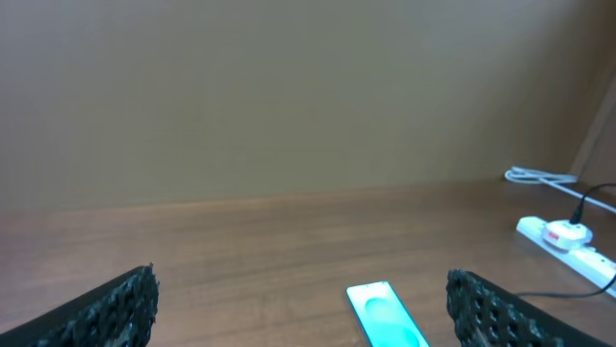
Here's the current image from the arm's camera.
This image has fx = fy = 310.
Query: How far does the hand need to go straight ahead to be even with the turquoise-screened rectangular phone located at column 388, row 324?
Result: Approx. 0.202 meters.
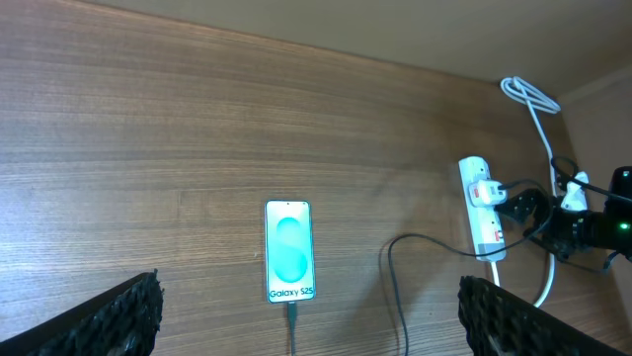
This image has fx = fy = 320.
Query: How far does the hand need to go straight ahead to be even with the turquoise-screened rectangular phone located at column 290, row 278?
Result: Approx. 0.281 meters.
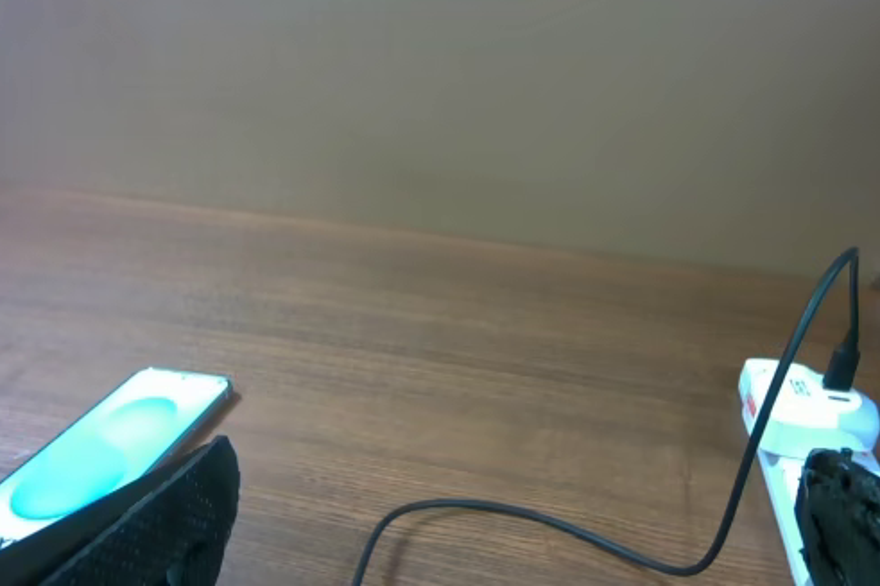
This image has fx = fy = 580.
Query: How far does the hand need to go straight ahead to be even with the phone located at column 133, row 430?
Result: Approx. 0.193 meters.
